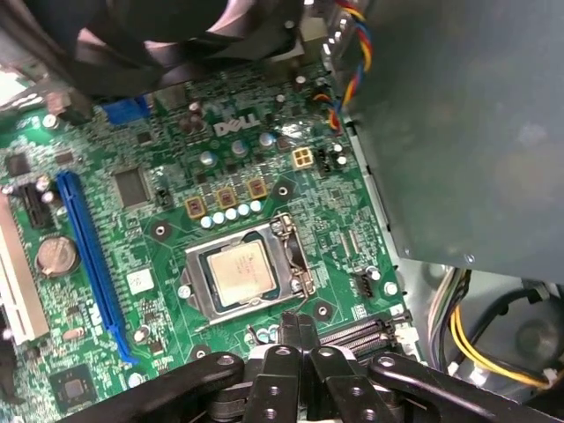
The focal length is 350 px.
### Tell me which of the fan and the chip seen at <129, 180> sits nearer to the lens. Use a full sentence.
Between the chip seen at <129, 180> and the fan, the nearer to the camera turns out to be the fan.

